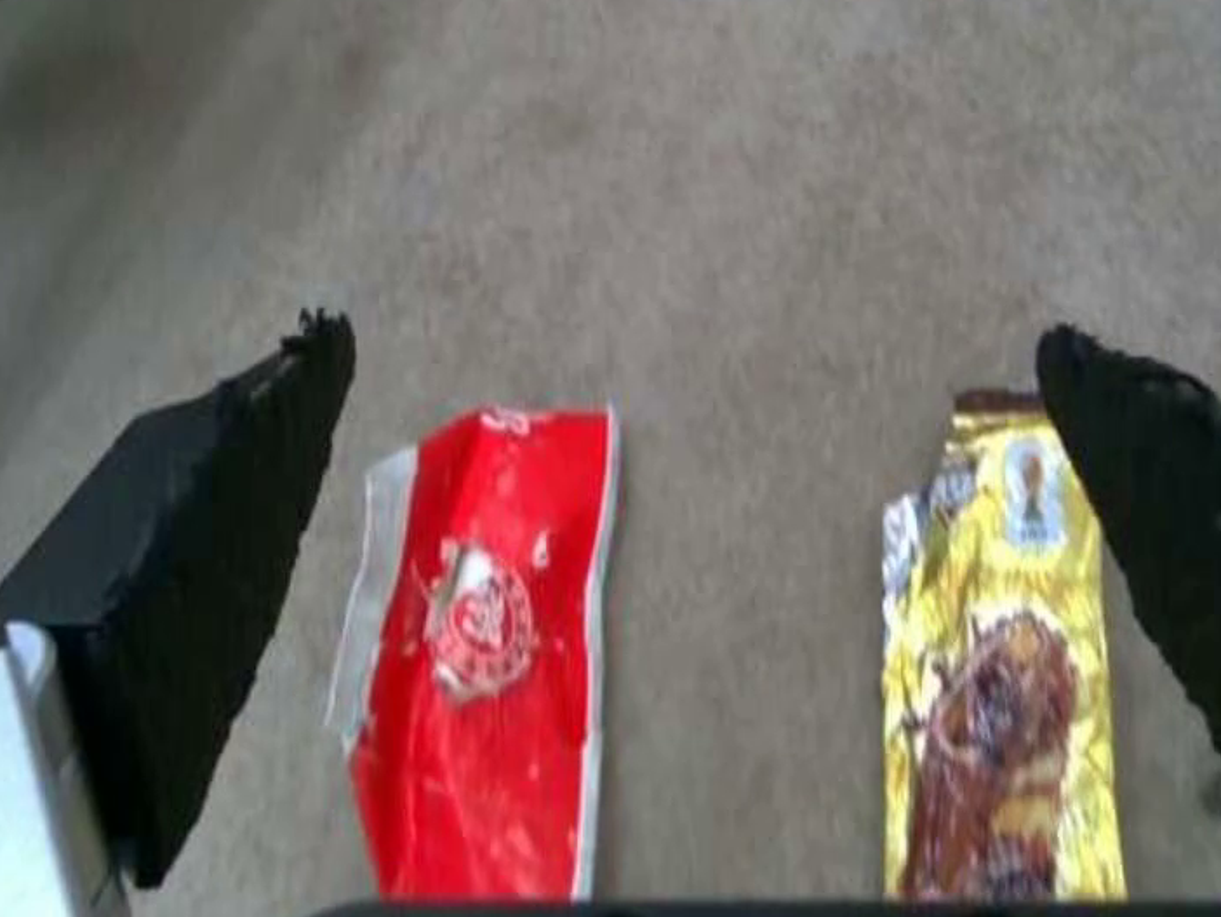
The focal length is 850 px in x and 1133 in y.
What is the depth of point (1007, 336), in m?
0.356
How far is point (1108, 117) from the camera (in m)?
0.392
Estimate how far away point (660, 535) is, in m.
0.353
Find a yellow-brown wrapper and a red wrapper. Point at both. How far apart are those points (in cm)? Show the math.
Yellow-brown wrapper: at (1002, 663), depth ≈ 29.1 cm
Red wrapper: at (491, 646), depth ≈ 30.4 cm
Gap in the image plane ≈ 17.8 cm
Depth gap = 30.4 − 29.1 = 1.3 cm
Total distance = √(gap in the image plane² + depth gap²) = √(17.8² + 1.3²) = 17.8 cm
